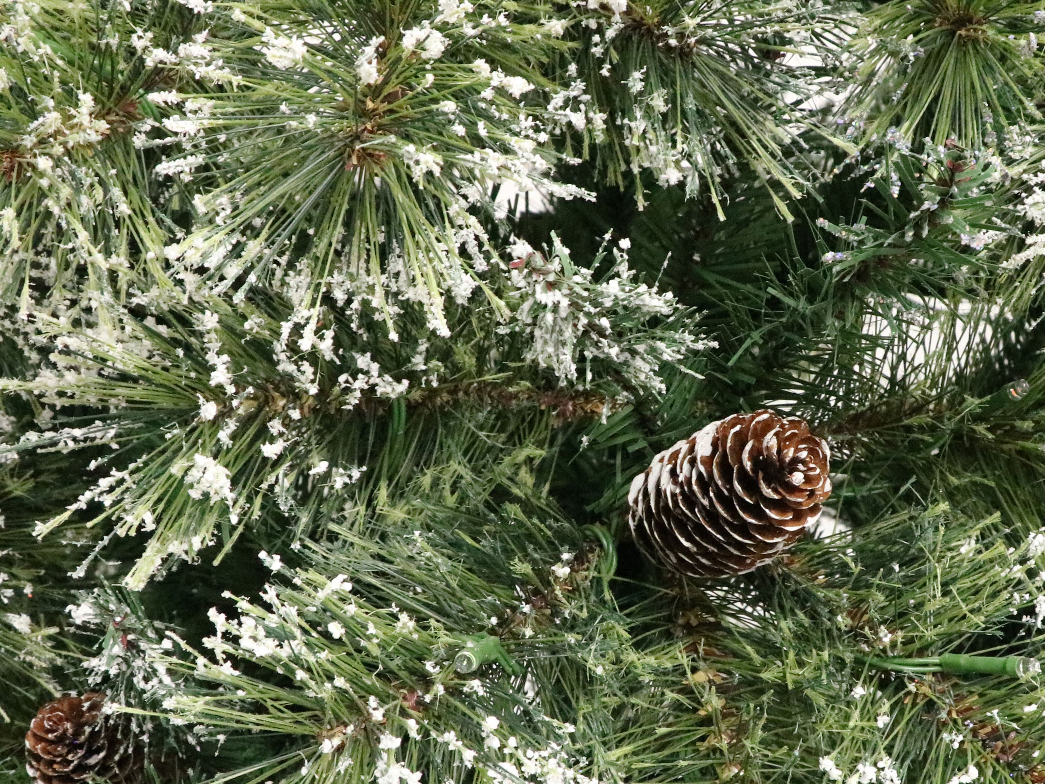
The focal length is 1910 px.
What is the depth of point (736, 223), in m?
0.616
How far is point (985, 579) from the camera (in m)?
0.555
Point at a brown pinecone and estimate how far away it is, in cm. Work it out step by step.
Pixel: (730, 495)
Endpoints: (638, 541), (827, 447)
Size in pixels = sqrt((827 - 638)**2 + (541 - 447)**2) = 211 px
True size ~ 6.1 cm
Depth = focal length * true size / size in pixels = 1910 * 6.1 / 211 = 55.2 cm
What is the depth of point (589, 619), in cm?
55.4
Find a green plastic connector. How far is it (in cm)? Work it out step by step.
Pixel: (963, 665)
Endpoints: (866, 660), (1040, 667)
Size in pixels = sqrt((1040 - 866)**2 + (667 - 660)**2) = 174 px
True size ~ 4.9 cm
Depth = focal length * true size / size in pixels = 1910 * 4.9 / 174 = 53.8 cm
